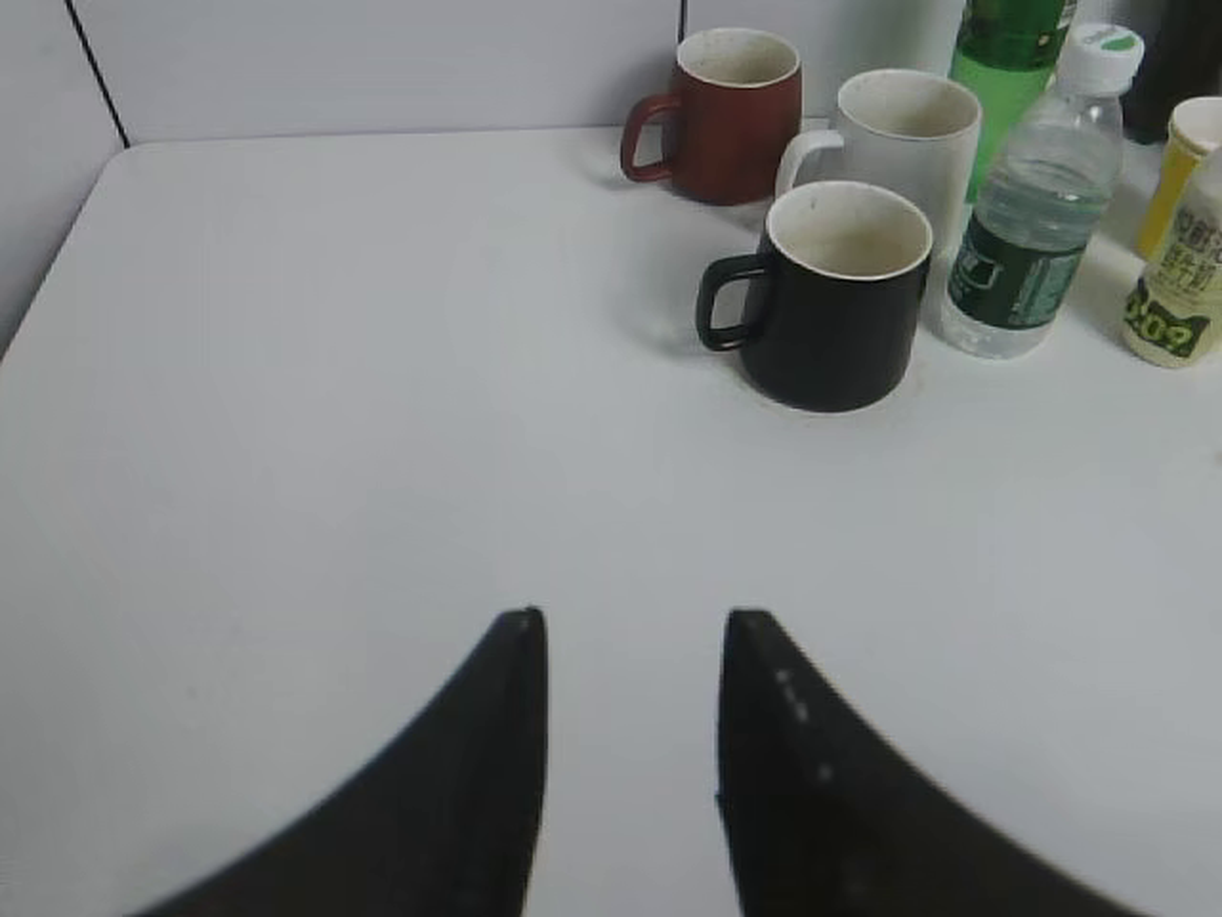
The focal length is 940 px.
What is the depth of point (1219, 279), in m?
0.469
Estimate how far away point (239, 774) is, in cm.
35.4
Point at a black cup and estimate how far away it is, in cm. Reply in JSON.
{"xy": [799, 344], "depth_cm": 46.0}
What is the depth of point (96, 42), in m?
0.615
